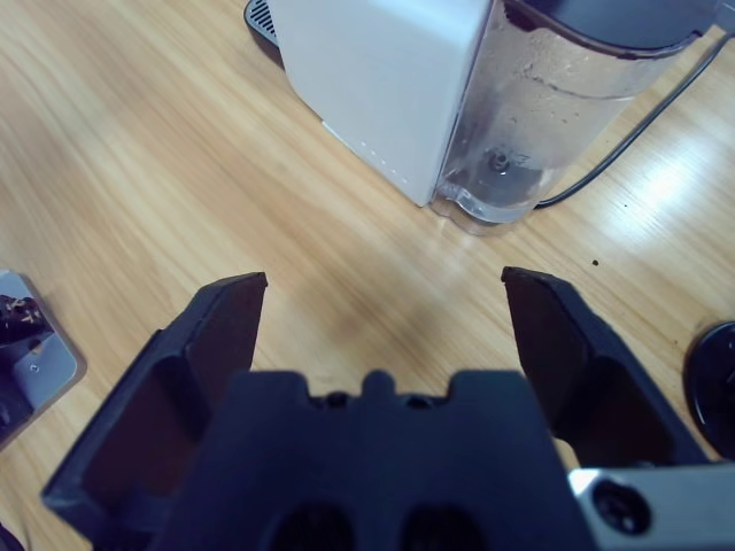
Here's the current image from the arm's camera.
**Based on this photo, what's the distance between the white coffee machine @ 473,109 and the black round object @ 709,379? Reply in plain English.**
My estimate is 26.1 cm.

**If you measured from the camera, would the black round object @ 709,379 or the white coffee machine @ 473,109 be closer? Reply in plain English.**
The white coffee machine is nearer the lens.

